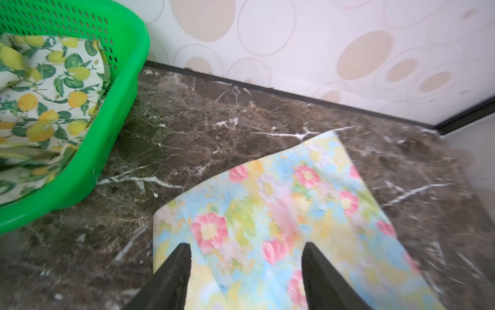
[request] If I add a logo on one half, which half makes it overlap the part of the green basket located at 97,20, right or left?
[reply] Left.
[request] Poking the green basket located at 97,20 so it moves toward the image's vertical centre line: left or right side?
[reply] Left.
